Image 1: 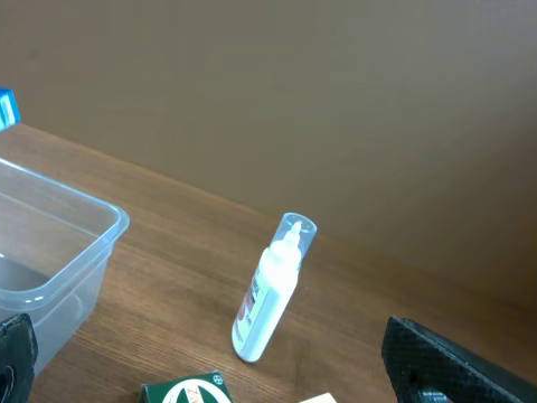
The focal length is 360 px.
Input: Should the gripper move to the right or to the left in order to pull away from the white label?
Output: left
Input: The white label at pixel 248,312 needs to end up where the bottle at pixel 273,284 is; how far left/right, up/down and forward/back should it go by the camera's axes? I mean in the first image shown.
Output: right by 1.8 cm, up by 3.1 cm and back by 2.8 cm
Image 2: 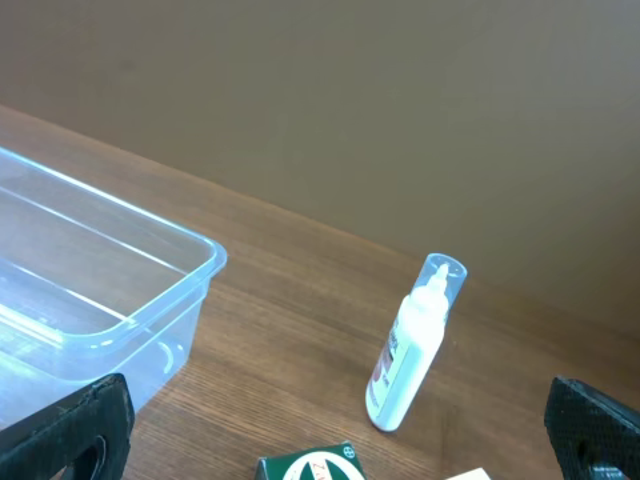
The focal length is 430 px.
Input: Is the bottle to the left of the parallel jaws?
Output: no
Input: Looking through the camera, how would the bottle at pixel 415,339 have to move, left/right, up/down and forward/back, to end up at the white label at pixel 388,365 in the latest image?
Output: left by 1.6 cm, down by 2.5 cm and forward by 2.4 cm
